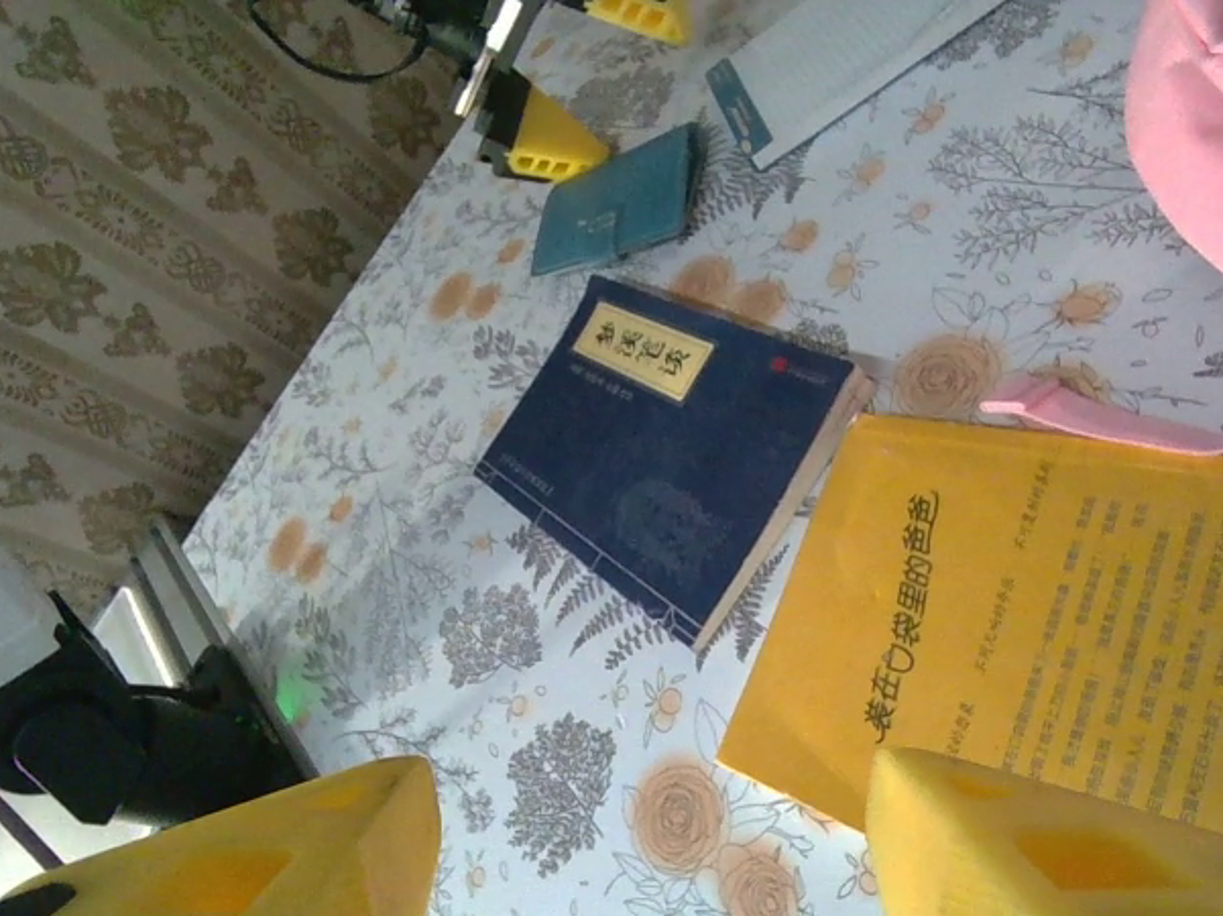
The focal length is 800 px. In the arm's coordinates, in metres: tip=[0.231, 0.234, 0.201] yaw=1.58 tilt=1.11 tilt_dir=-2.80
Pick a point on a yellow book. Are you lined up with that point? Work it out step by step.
Yellow book: at (1065, 613)
Going straight down, the gripper lands at: (1013, 899)
Offset right in the picture ≈ 0.037 m
Offset up in the picture ≈ 0.073 m
Picture right, in the arm's axes = (cos(yaw), sin(yaw)) = (cos(1.58), sin(1.58)) = (-0.009, 1.000)
Picture up, in the arm's axes = (-sin(yaw), cos(yaw)) = (-1.000, -0.009)
Move = offset right × picture right + offset up × picture up = 0.037 × (-0.009, 1.000) + 0.073 × (-1.000, -0.009) = (-0.073, 0.036) m
Target = tip + move = (0.231, 0.234) + (-0.073, 0.036) = (0.158, 0.270) m
Length of the move = √((-0.073)² + 0.036²) = 0.081 m
Lined up (within 0.02 m)? 0.081 ≥ 0.02, so no
